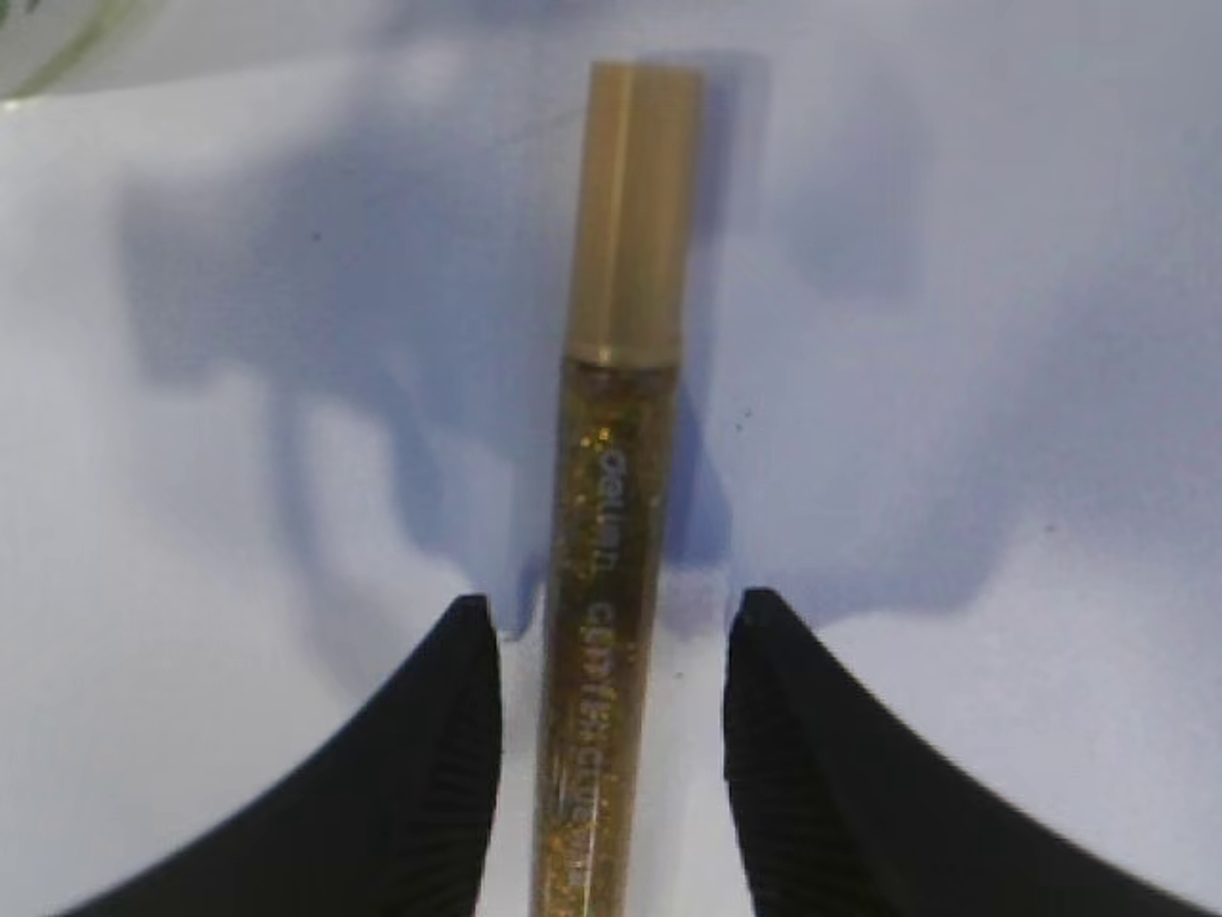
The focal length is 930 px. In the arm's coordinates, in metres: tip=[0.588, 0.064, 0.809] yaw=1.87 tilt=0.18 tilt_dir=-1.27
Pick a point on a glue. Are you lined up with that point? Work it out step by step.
Glue: pixel (615, 480)
Spot straight below the gripper: (606, 619)
Gap right in the image ≈ 0.002 m
Gap up in the image ≈ 0.020 m
Image right, in the arm's axes = (cos(yaw), sin(yaw)) = (cos(1.87), sin(1.87)) = (-0.295, 0.956)
Image up, in the arm's axes = (-sin(yaw), cos(yaw)) = (-0.956, -0.295)
Move = gap right × image right + gap up × image up = 0.002 × (-0.295, 0.956) + 0.020 × (-0.956, -0.295) = (-0.020, -0.004) m
New position = tip + move = (0.588, 0.064) + (-0.020, -0.004) = (0.568, 0.060) m
Distance to move = √((-0.020)² + (-0.004)²) = 0.02040 m
Lined up (within 0.02 m)? 0.02040 ≥ 0.02, so no
